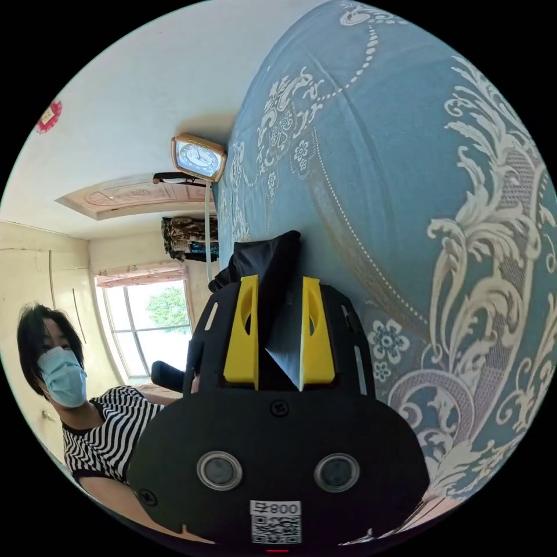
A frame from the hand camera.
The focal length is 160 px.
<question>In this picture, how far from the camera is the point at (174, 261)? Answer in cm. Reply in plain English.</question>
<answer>Measured from the camera, the point at (174, 261) is 267.3 centimetres away.</answer>
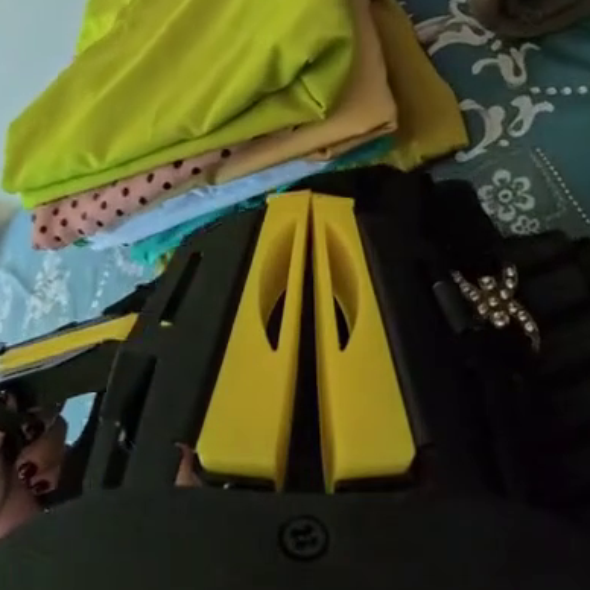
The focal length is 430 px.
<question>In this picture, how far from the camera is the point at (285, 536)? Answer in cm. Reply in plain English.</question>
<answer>Measured from the camera, the point at (285, 536) is 5.2 centimetres away.</answer>
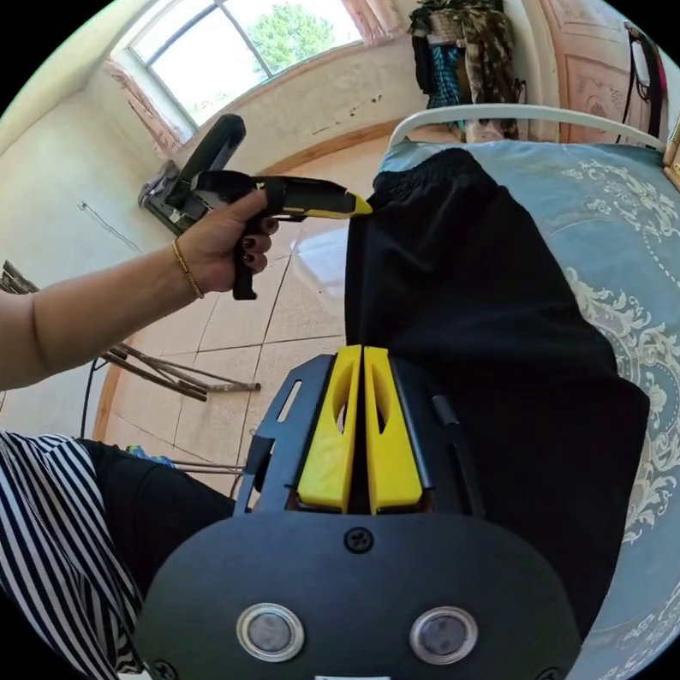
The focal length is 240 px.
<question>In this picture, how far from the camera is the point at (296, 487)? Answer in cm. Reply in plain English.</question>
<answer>Measured from the camera, the point at (296, 487) is 6.0 centimetres away.</answer>
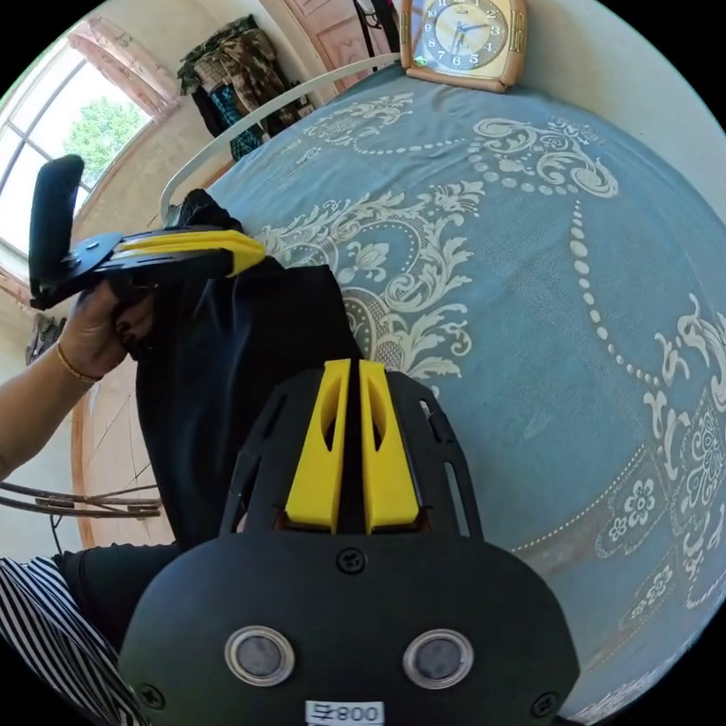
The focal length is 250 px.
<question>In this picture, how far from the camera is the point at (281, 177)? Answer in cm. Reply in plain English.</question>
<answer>Measured from the camera, the point at (281, 177) is 36.2 centimetres away.</answer>
